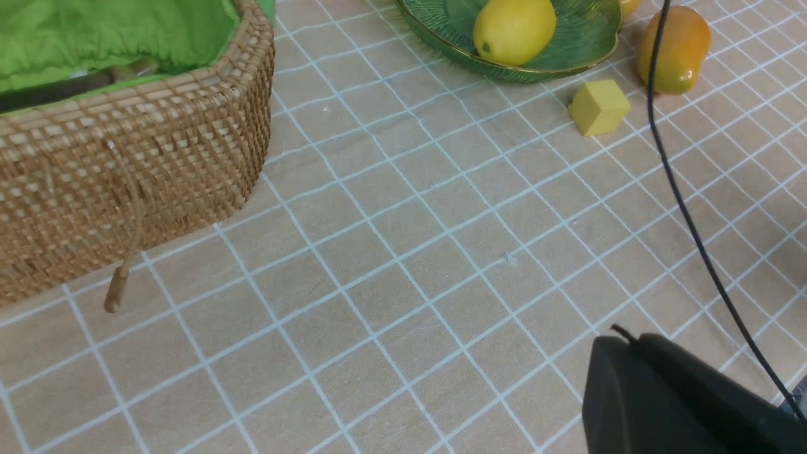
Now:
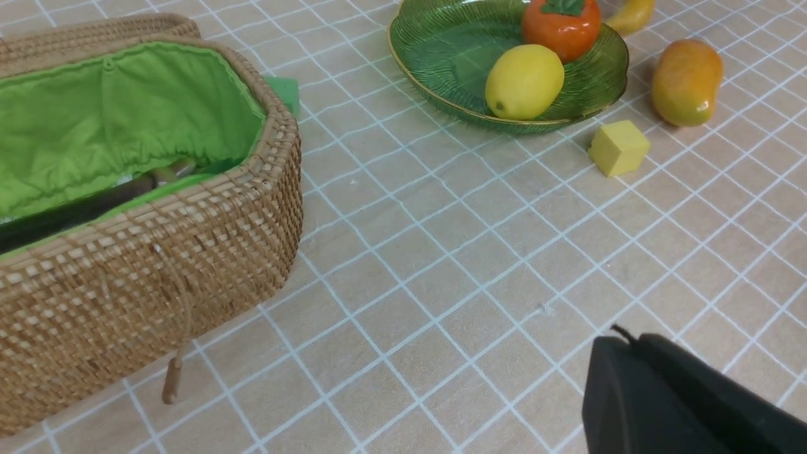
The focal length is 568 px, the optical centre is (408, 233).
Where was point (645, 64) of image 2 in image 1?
[634, 27]
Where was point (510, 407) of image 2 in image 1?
[463, 350]
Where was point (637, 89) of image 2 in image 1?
[624, 51]
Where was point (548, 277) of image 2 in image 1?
[514, 228]
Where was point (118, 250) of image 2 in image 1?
[67, 140]
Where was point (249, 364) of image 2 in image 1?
[201, 283]
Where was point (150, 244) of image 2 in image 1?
[103, 140]
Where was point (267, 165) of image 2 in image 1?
[237, 70]
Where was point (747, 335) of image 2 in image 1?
[699, 303]
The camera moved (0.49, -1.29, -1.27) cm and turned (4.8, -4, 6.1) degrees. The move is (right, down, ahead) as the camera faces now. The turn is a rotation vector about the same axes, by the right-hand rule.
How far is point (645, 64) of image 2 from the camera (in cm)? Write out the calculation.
Match in image 1: (634, 27)
Lens distortion: small
Corrected for the turn = (634, 27) rotated by (-4.8, 4, -6.1) degrees = (653, 50)
Shift in y = 50 - 64 = -14 px
Pixels from centre = 50 - 233 = -183 px
Depth = (focal length * move down - pixels from centre * move ahead) / shift = (568 * (-1.29) - (-183) * (-1.27)) / (-14) = (-732.72 - 232.41) / (-14) = -965.13 / (-14) = 68.9 cm
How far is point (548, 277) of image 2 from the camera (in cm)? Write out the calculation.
Match in image 1: (514, 228)
Lens distortion: small
Corrected for the turn = (514, 228) rotated by (-4.8, 4, -6.1) degrees = (557, 262)
Shift in y = 262 - 277 = -15 px
Pixels from centre = 262 - 233 = 29 px
Depth = (focal length * move down - pixels from centre * move ahead) / shift = (568 * (-1.29) - 29 * (-1.27)) / (-15) = (-732.72 - (-36.83)) / (-15) = -695.89 / (-15) = 46.4 cm
